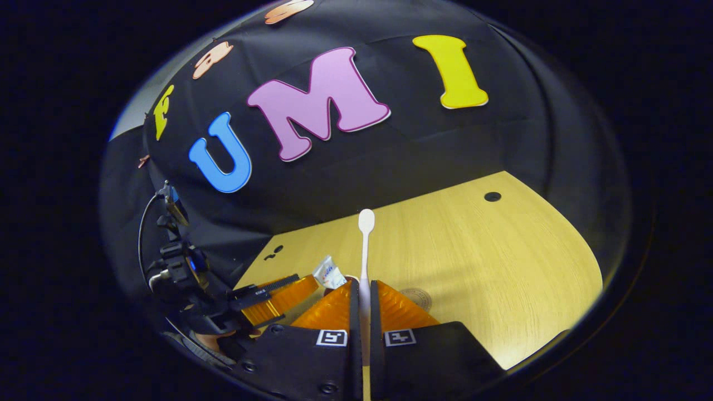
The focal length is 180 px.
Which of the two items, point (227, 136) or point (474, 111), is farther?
point (227, 136)

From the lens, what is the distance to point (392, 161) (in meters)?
0.543

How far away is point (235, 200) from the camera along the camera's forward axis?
0.664 meters

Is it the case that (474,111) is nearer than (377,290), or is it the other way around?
(377,290)

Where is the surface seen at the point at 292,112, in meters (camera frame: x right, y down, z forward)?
(-0.195, -0.314, 0.441)

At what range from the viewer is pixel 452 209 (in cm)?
46.3

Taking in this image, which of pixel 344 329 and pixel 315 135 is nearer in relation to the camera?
pixel 344 329

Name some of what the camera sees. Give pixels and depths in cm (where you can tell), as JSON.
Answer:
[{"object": "tube", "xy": [330, 274]}, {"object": "coaster", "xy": [417, 298], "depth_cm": 27.9}, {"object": "toothbrush", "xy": [365, 253]}]

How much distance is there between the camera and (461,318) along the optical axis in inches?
7.72

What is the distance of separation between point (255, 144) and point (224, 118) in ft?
0.593

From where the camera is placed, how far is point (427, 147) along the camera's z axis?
49.7 centimetres

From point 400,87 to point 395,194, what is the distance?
40.6cm

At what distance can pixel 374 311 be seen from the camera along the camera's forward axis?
9.4cm

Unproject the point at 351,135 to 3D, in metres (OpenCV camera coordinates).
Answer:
(-0.017, -0.235, 0.493)

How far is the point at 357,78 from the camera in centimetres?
37.2

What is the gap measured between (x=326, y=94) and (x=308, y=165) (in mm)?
267

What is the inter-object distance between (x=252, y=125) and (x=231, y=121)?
0.097m

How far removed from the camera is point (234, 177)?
0.587 meters
